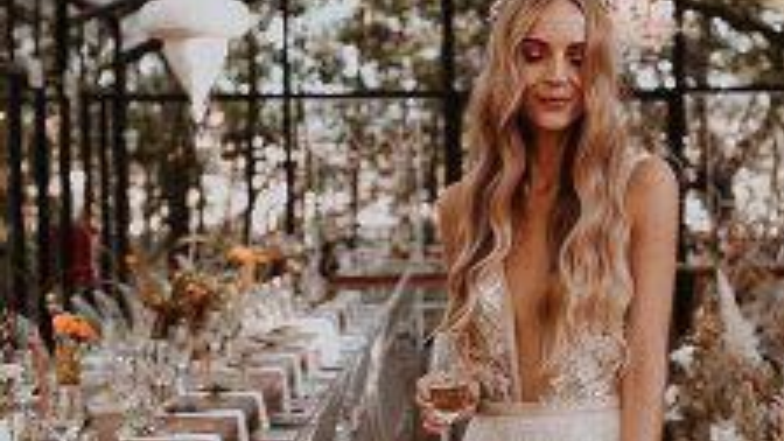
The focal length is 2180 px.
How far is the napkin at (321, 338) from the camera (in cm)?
1132.8
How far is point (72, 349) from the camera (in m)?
6.250
